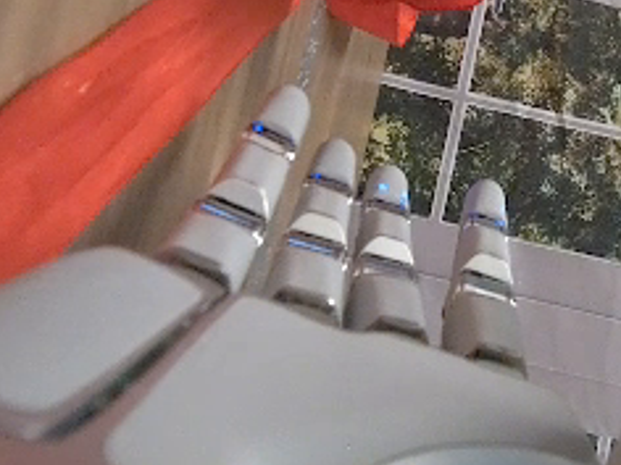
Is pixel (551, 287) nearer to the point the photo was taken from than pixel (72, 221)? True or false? false
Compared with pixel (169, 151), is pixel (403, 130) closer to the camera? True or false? false
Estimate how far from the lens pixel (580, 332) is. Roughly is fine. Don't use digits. fifty-two centimetres
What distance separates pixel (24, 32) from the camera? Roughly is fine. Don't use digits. thirteen centimetres
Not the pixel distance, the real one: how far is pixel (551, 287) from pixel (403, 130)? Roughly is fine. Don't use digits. twenty centimetres
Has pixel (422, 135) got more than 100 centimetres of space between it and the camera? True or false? false
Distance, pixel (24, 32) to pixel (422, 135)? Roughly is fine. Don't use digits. forty-six centimetres
